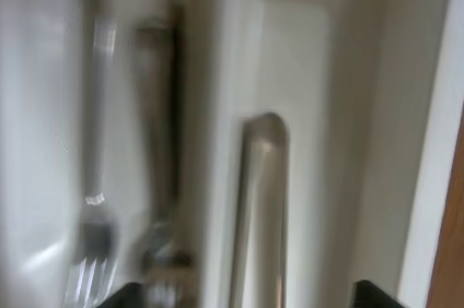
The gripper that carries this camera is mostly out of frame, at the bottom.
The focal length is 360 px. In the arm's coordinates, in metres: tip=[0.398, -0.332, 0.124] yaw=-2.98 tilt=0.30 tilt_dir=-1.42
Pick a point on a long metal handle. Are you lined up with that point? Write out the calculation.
Long metal handle: pixel (262, 239)
Going straight down, the gripper lands at: (249, 199)
Offset right in the image ≈ 0.008 m
Offset up in the image ≈ -0.027 m
Image right, in the arm's axes = (cos(yaw), sin(yaw)) = (cos(-2.98), sin(-2.98)) = (-0.987, -0.161)
Image up, in the arm's axes = (-sin(yaw), cos(yaw)) = (0.161, -0.987)
Move = offset right * image right + offset up * image up = 0.008 * (-0.987, -0.161) + (-0.027) * (0.161, -0.987) = (-0.012, 0.025) m
New position = tip + move = (0.398, -0.332) + (-0.012, 0.025) = (0.386, -0.307) m
Length of the move = sqrt((-0.012)^2 + 0.025^2) = 0.028 m
Lined up (within 0.02 m)? 0.028 >= 0.02, so no
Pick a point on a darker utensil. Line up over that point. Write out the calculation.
Darker utensil: pixel (169, 185)
Going straight down, the gripper lands at: (249, 199)
Offset right in the image ≈ -0.047 m
Offset up in the image ≈ 0.009 m
Image right, in the arm's axes = (cos(yaw), sin(yaw)) = (cos(-2.98), sin(-2.98)) = (-0.987, -0.161)
Image up, in the arm's axes = (-sin(yaw), cos(yaw)) = (0.161, -0.987)
Move = offset right * image right + offset up * image up = -0.047 * (-0.987, -0.161) + 0.009 * (0.161, -0.987) = (0.048, -0.001) m
New position = tip + move = (0.398, -0.332) + (0.048, -0.001) = (0.446, -0.333) m
Length of the move = sqrt(0.048^2 + (-0.001)^2) = 0.048 m
Already lined up (within 0.02 m)? 0.048 >= 0.02, so no
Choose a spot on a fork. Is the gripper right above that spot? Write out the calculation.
Fork: pixel (93, 228)
Going straight down, the gripper lands at: (249, 199)
Offset right in the image ≈ -0.094 m
Offset up in the image ≈ -0.019 m
Image right, in the arm's axes = (cos(yaw), sin(yaw)) = (cos(-2.98), sin(-2.98)) = (-0.987, -0.161)
Image up, in the arm's axes = (-sin(yaw), cos(yaw)) = (0.161, -0.987)
Move = offset right * image right + offset up * image up = -0.094 * (-0.987, -0.161) + (-0.019) * (0.161, -0.987) = (0.090, 0.034) m
New position = tip + move = (0.398, -0.332) + (0.090, 0.034) = (0.488, -0.298) m
Length of the move = sqrt(0.090^2 + 0.034^2) = 0.096 m
Lined up (within 0.02 m)? 0.096 >= 0.02, so no
